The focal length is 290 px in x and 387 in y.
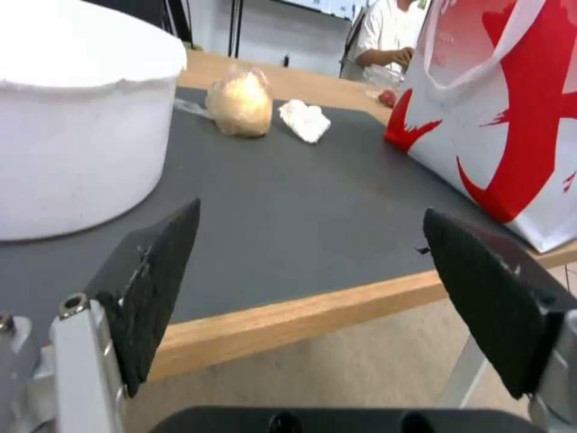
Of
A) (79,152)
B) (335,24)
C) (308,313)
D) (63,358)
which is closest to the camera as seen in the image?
(63,358)

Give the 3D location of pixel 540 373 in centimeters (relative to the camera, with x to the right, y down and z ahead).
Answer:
(6.6, 3.0, 7.5)

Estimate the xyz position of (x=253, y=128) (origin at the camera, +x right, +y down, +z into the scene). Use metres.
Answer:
(-0.047, -0.091, 0.398)

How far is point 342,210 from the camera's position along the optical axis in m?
0.338

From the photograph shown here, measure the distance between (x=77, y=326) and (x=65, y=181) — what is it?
0.514 feet

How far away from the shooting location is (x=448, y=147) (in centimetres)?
43.8

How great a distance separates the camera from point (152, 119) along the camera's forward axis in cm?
22.5

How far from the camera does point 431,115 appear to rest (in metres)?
0.454

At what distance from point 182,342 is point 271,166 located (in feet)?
0.722

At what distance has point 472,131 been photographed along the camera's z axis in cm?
39.6

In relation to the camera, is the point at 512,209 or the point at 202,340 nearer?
the point at 202,340

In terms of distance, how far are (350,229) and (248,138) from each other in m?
0.182

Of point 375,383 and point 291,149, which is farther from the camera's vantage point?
point 375,383

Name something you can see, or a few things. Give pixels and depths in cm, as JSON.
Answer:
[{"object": "mat", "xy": [288, 217], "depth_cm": 30.1}, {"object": "takeout bag", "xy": [511, 119], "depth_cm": 35.5}]

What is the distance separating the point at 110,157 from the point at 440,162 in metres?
0.447

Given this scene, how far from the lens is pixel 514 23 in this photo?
0.308 meters

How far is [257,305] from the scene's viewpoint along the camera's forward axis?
0.214 m

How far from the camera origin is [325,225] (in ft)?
1.008
